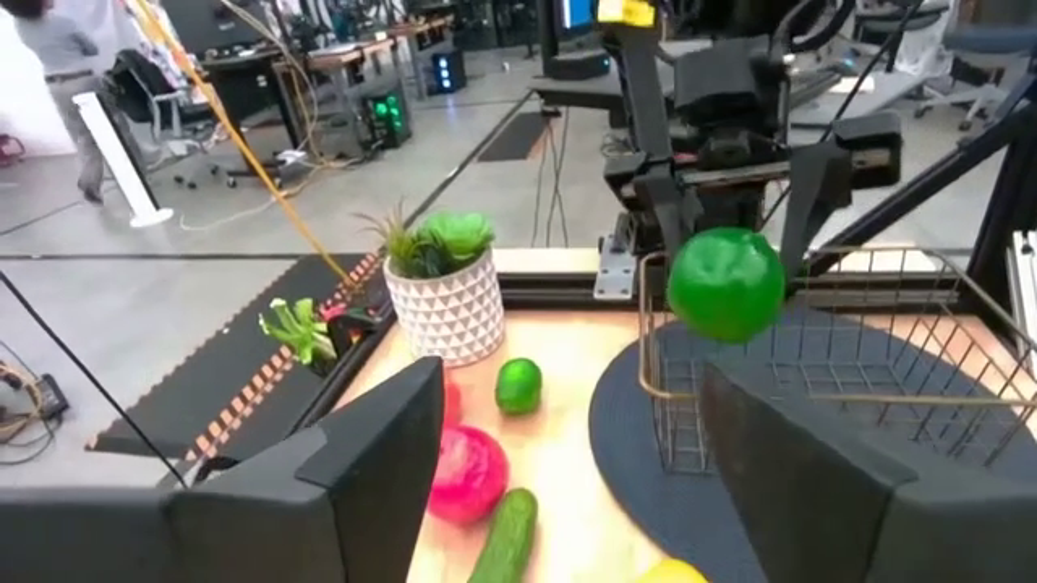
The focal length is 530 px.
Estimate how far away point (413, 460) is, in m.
0.087
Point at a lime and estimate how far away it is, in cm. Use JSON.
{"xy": [520, 379], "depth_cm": 54.2}
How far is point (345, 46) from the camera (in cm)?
483.7
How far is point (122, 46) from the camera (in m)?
4.437
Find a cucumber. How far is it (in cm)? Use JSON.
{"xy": [495, 557], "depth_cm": 38.7}
